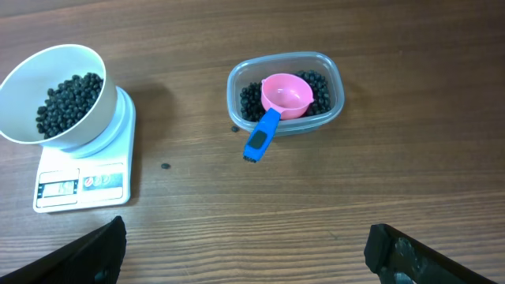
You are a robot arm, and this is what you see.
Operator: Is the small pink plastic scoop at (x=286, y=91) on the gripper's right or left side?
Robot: right
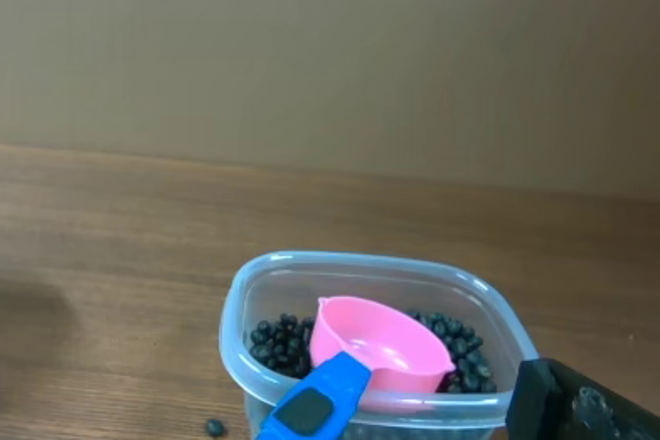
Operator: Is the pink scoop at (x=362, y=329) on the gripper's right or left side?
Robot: right
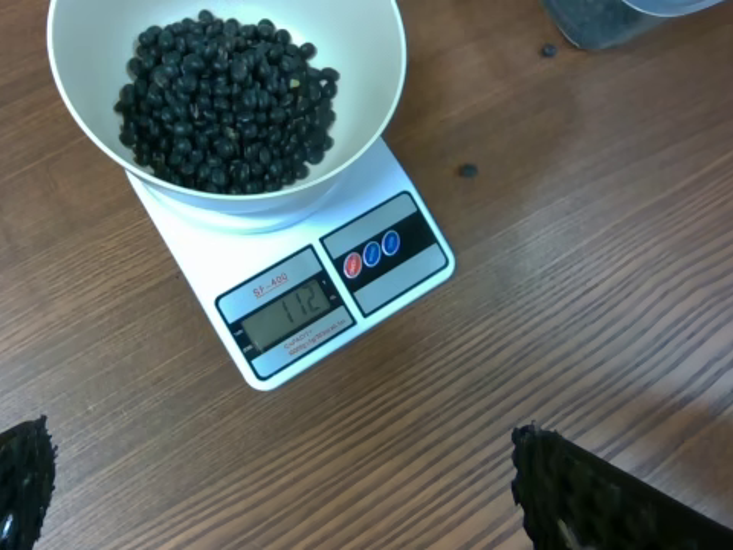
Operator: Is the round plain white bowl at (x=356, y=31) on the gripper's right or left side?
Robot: right
